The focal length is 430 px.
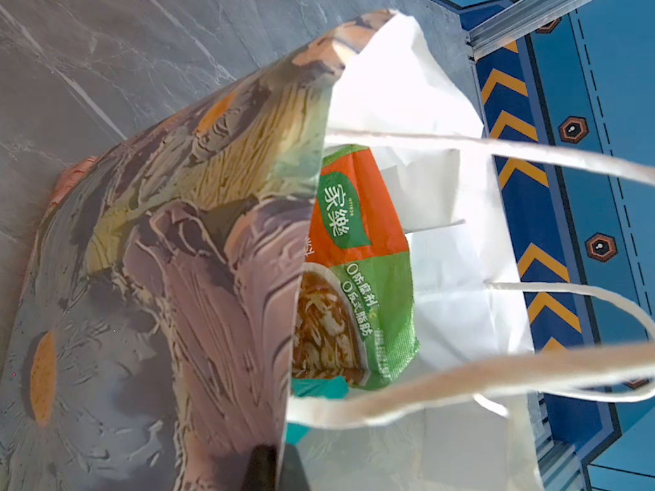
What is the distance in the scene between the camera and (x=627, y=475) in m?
0.80

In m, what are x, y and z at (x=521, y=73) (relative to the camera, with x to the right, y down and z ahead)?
(0.362, -0.308, 0.851)

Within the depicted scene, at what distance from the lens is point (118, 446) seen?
4.56 inches

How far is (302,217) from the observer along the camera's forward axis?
0.09 meters

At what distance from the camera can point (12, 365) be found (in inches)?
8.81

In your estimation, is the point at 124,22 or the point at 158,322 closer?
the point at 158,322

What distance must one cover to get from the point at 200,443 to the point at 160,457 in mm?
17

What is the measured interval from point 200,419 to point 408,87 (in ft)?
0.48

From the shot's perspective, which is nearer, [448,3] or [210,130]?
[210,130]

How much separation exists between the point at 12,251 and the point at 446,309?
283 mm

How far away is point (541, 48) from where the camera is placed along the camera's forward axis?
32.62 inches

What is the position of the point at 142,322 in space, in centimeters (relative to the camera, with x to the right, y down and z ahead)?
(-5.3, 2.0, 11.6)

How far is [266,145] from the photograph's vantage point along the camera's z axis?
0.10 meters

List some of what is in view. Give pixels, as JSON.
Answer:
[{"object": "green packet", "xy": [368, 275]}]

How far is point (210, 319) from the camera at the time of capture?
0.323ft

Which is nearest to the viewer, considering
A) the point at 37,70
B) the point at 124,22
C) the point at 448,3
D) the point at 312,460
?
the point at 312,460

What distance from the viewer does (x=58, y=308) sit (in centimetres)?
16.0

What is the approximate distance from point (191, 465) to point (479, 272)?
0.593 feet
